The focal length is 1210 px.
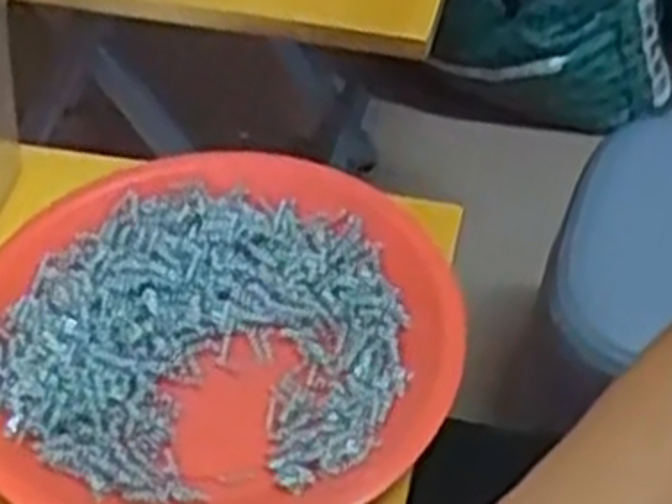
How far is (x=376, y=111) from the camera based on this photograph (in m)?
1.367

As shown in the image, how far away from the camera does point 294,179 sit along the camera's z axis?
53.9cm

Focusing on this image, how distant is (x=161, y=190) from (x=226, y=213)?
3.1cm

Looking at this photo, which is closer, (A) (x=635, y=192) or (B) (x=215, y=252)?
(B) (x=215, y=252)

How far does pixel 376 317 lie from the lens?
0.500 m

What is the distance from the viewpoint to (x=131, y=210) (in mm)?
532

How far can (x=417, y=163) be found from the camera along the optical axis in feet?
4.723

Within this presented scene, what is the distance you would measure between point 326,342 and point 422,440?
72mm

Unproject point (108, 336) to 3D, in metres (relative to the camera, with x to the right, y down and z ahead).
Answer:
(-0.090, 0.034, 0.489)

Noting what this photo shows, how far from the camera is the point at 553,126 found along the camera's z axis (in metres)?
1.360

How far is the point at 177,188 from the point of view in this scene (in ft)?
1.778

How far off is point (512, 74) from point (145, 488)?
918mm

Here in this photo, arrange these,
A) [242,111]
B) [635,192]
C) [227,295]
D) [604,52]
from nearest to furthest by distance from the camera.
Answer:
[227,295], [635,192], [604,52], [242,111]

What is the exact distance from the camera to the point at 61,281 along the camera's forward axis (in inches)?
19.91

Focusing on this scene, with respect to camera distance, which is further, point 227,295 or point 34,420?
point 227,295

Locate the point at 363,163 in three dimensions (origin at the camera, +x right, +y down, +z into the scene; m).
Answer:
(0.031, -0.099, 1.358)

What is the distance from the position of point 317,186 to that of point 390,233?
4.1 cm

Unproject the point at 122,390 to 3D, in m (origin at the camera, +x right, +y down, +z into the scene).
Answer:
(-0.083, 0.054, 0.479)

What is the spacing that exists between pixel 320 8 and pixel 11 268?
310 millimetres

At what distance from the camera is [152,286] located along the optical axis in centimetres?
50.4

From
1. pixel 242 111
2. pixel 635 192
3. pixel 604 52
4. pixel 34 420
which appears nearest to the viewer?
pixel 34 420

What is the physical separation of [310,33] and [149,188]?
0.176 meters

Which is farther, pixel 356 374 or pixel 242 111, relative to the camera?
pixel 242 111
